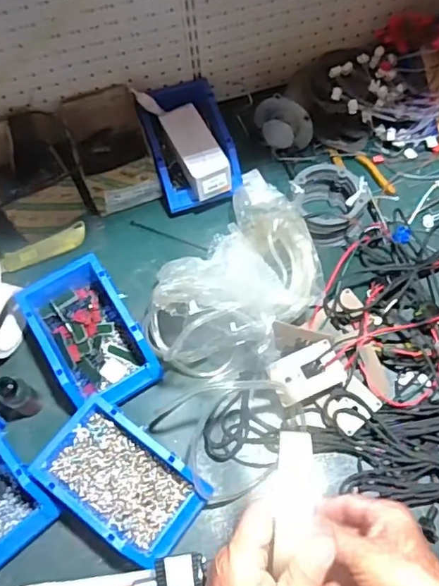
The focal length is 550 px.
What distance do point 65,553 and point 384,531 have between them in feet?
1.358

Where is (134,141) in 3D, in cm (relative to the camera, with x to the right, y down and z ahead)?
(-13.3, -23.7, 87.6)

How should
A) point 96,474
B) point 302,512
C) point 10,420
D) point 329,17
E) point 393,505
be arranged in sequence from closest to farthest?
point 302,512, point 393,505, point 96,474, point 10,420, point 329,17

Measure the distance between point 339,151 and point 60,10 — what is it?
1.451 ft

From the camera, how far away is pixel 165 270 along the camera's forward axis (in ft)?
2.466

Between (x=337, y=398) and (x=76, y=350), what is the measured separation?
0.349 meters

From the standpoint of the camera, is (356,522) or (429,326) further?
(429,326)

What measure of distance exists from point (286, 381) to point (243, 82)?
1.573 ft

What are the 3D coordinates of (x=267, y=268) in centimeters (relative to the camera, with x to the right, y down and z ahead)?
(6.2, -3.2, 71.5)

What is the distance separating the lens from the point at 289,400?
2.223 ft

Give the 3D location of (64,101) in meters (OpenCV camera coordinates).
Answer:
(-0.225, -0.279, 0.817)

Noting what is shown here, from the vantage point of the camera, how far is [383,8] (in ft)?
2.737

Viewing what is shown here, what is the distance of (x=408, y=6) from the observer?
0.839m

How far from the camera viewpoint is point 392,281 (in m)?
0.734

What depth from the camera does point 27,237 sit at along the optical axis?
0.849 metres

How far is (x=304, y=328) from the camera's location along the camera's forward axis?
72.3cm

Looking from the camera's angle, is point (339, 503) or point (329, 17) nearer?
point (339, 503)

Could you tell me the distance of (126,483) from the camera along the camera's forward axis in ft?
2.172

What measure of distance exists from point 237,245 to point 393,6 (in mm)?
450

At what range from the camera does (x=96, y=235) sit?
2.728ft

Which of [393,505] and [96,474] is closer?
[393,505]

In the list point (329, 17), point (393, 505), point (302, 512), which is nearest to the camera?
point (302, 512)

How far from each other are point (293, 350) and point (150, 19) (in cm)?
47.7
